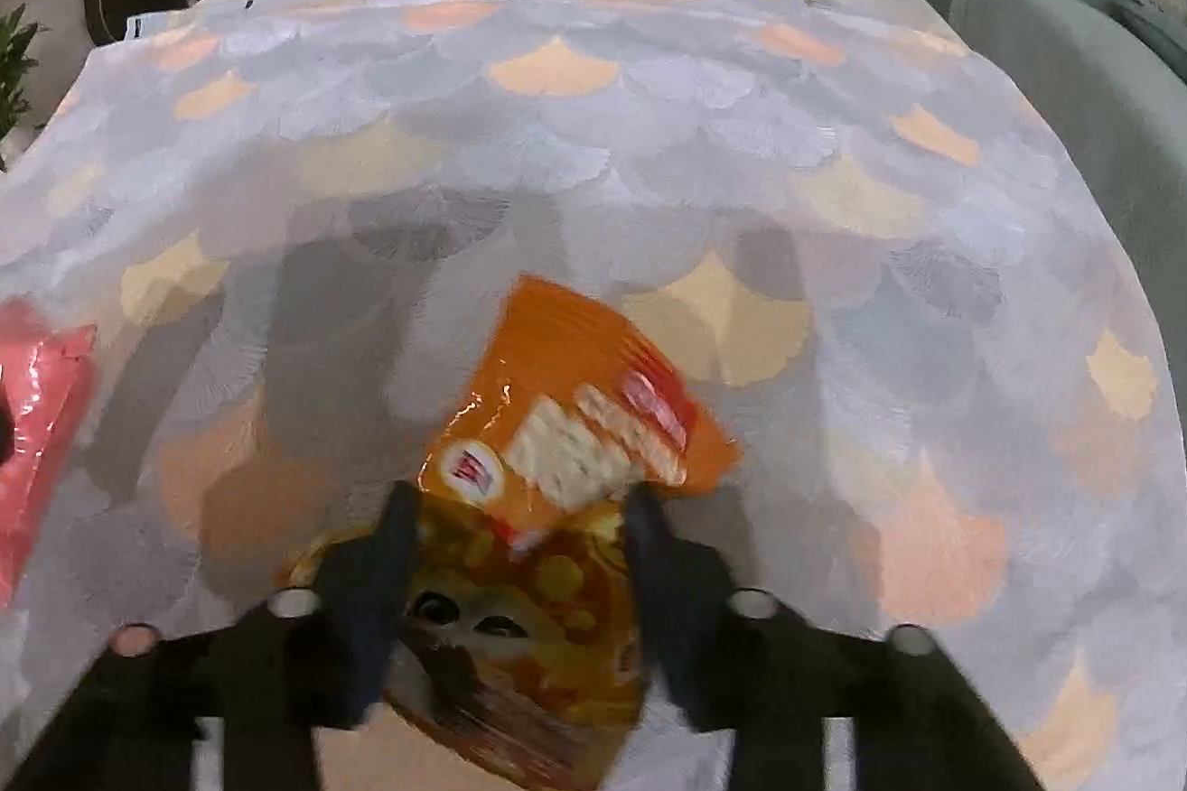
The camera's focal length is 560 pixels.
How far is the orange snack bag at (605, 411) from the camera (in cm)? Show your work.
True size ≈ 4.2 cm
Opposite edges: (542, 533), (644, 337)
Apparent size = √((644 - 542)² + (533 - 337)²) = 221 px
Depth = focal length · true size / apparent size = 560 · 4.2 / 221 = 10.6 cm
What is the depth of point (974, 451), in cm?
12.4
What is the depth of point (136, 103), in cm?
26.2
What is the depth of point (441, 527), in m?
0.10
